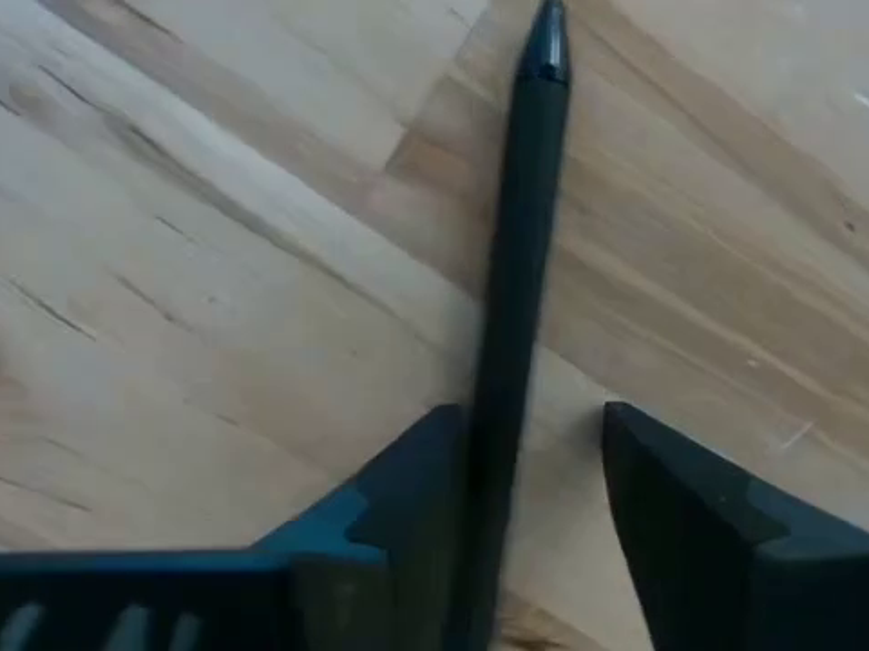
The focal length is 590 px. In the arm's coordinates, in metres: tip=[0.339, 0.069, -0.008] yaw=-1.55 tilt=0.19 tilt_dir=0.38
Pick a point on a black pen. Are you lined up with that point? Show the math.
Black pen: at (531, 169)
Spot straight below the gripper: (540, 425)
Gap right in the picture ~ -0.003 m
Gap up in the picture ~ 0.046 m
Picture right, in the arm's axes = (cos(yaw), sin(yaw)) = (cos(-1.55), sin(-1.55)) = (0.021, -1.000)
Picture up, in the arm's axes = (-sin(yaw), cos(yaw)) = (1.000, 0.021)
Move = gap right * picture right + gap up * picture up = -0.003 * (0.021, -1.000) + 0.046 * (1.000, 0.021) = (0.046, 0.004) m
Goal = tip + move = (0.339, 0.069) + (0.046, 0.004) = (0.385, 0.073) m
Distance to move = sqrt(0.046**2 + 0.004**2) = 0.046 m
Lined up (within 0.02 m)? 0.046 >= 0.02, so no
